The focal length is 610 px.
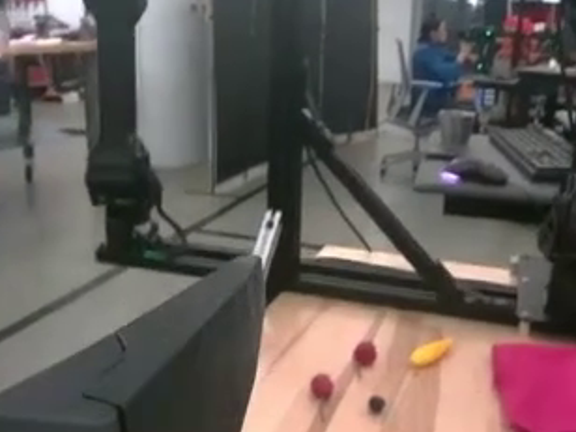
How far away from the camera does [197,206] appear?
4.025m

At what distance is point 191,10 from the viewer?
429.9cm

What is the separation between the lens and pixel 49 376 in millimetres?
69

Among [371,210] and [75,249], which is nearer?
[371,210]

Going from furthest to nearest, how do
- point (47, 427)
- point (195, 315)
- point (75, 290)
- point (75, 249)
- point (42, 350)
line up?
point (75, 249) → point (75, 290) → point (42, 350) → point (195, 315) → point (47, 427)

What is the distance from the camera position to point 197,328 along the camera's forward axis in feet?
0.263

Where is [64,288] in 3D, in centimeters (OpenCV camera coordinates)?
(-98.3, 32.0, 289.2)

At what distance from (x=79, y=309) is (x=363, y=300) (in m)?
2.152

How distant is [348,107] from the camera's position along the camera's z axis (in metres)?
5.248

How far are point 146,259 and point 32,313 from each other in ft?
6.485

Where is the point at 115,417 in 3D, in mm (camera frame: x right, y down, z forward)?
(-16, 19, 62)

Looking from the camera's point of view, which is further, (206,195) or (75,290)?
(206,195)

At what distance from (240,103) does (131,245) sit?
129.97 inches

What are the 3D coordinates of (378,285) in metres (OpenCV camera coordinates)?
(0.121, 0.090, 0.796)

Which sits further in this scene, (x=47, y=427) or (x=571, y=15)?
(x=571, y=15)

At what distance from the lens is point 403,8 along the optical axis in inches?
192.01

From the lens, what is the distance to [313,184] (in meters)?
0.878

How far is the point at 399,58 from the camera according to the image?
500.0cm

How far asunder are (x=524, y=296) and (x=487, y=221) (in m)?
0.376

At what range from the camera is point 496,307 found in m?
0.717

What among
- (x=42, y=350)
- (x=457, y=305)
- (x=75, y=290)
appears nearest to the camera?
(x=457, y=305)

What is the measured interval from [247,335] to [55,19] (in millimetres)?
4954

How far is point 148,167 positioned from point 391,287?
1.240 ft
